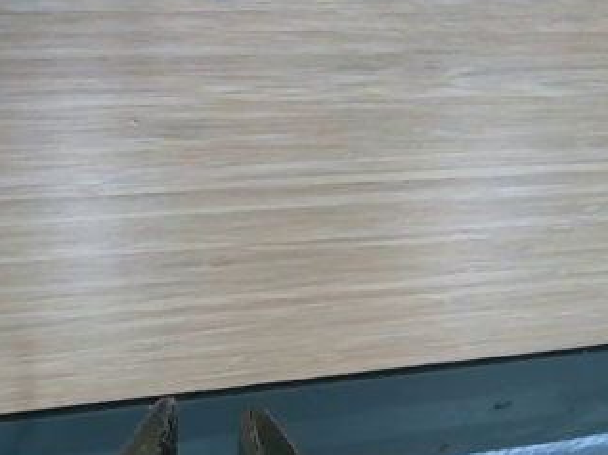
### How far is pixel column 238, row 60 from where the picture was taken, in cm?
20.5

### How far is pixel column 207, row 385 from where the picture was taken, in cm?
32.9

### How far is pixel column 171, row 190 from where the picture was taken, in cm?
23.3

### How far is pixel column 509, row 56 from where the picture was taken, in cm?
23.2

